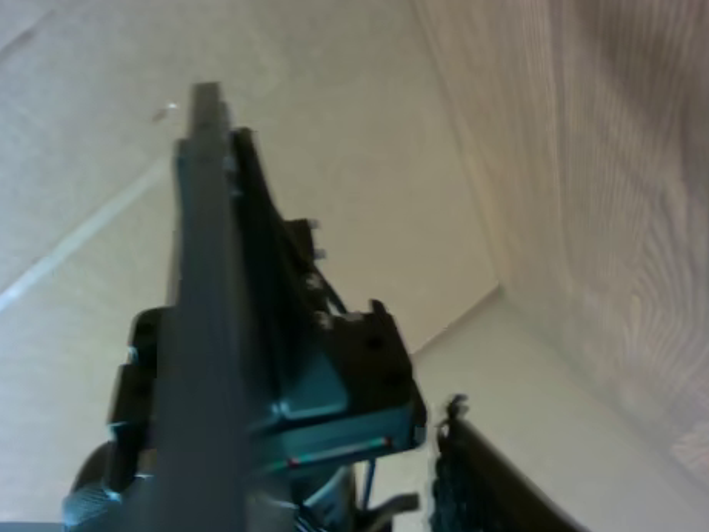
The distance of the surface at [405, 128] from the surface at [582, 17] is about 26.9 centimeters.
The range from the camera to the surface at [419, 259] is 73.7 centimeters.
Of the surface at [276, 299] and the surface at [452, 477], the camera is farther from the surface at [276, 299].
